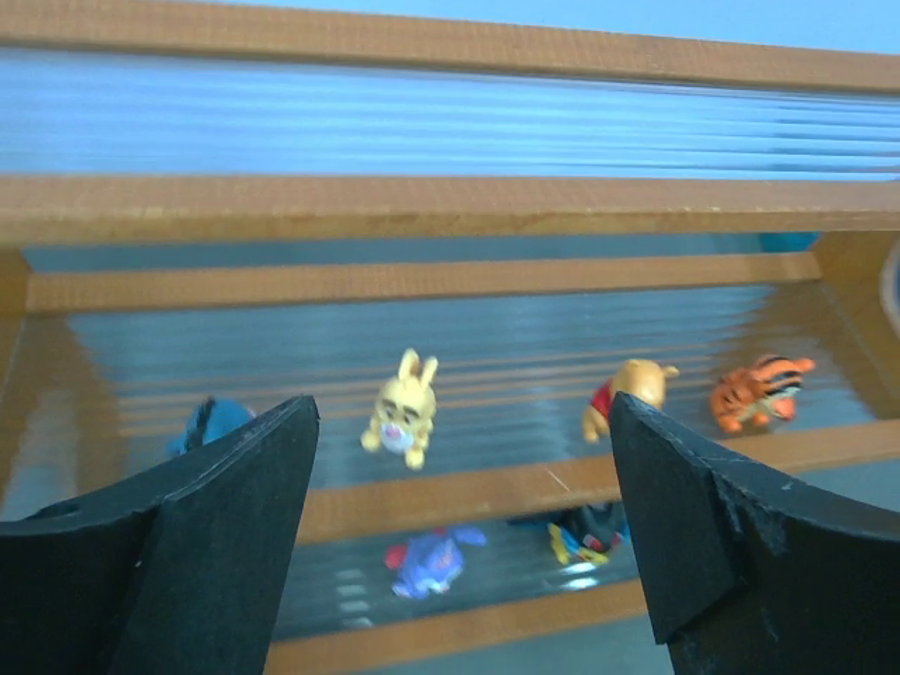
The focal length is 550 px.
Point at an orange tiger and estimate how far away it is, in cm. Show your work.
Location: (757, 393)
Edge pixels: (710, 402), (802, 382)
Size in the image = √((802 − 710)² + (402 − 382)²) = 94 px
True size ≈ 4.6 cm
Depth = focal length × true size ÷ size in the image = 550 × 4.6 ÷ 94 = 26.9 cm
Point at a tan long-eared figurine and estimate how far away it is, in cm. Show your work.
Location: (401, 422)
Edge pixels: (379, 395), (434, 418)
Size in the image = √((434 − 379)² + (418 − 395)²) = 60 px
True size ≈ 2.4 cm
Depth = focal length × true size ÷ size in the image = 550 × 2.4 ÷ 60 = 22.0 cm
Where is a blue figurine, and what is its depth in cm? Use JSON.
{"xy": [217, 418], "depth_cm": 21.1}
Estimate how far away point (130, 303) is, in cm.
27.3
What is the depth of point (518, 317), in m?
0.317
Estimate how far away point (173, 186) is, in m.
0.136
